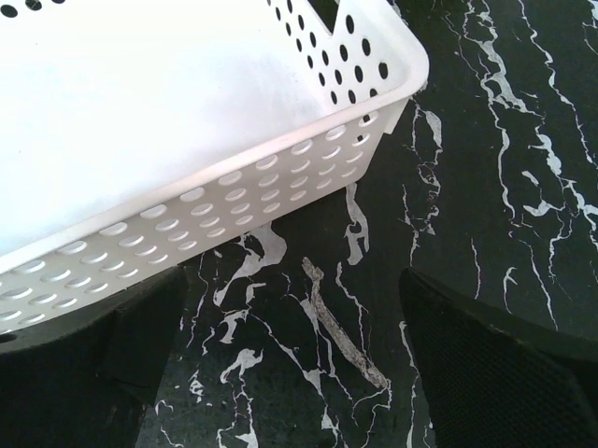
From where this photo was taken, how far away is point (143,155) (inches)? around 8.4 in
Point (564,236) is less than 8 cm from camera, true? no
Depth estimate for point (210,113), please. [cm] around 22.3 cm
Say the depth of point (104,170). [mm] around 208 mm
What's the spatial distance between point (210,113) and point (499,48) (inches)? around 8.1 in
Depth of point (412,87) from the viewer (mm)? around 136 mm
